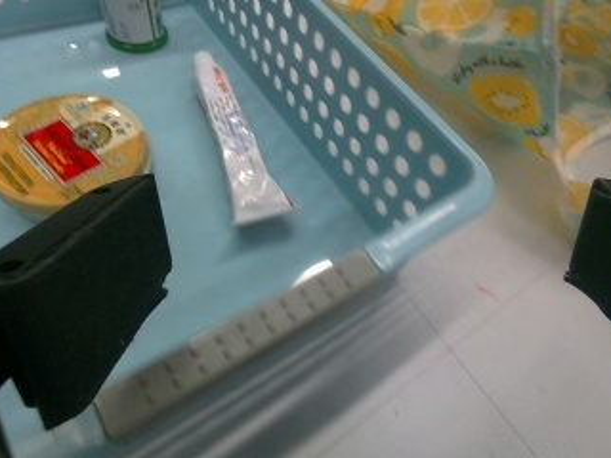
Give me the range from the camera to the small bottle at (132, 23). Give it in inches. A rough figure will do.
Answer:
10
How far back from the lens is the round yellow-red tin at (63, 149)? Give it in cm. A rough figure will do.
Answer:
20
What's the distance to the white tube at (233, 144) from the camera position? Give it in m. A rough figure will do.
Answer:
0.23
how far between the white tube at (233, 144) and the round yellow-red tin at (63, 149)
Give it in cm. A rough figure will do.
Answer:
8
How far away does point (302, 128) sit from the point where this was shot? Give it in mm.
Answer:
247
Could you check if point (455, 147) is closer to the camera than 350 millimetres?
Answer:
Yes.
